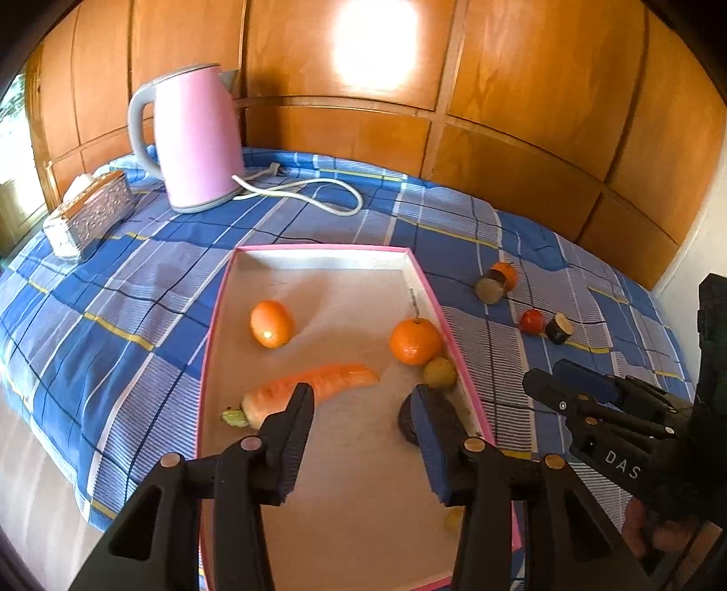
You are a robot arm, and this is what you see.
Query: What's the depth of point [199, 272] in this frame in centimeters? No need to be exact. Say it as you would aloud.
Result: twenty-eight centimetres
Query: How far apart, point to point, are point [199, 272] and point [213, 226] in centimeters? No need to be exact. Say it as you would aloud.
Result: ten centimetres
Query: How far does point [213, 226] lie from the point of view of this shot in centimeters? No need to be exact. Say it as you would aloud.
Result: thirty-four centimetres
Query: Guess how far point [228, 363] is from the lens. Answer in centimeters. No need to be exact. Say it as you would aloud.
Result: twenty centimetres
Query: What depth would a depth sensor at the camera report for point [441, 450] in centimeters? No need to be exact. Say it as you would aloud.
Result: seven centimetres
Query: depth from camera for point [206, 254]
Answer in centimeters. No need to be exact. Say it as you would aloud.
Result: thirty centimetres
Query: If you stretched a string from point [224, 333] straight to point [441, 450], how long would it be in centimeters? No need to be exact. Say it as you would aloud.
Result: twenty centimetres
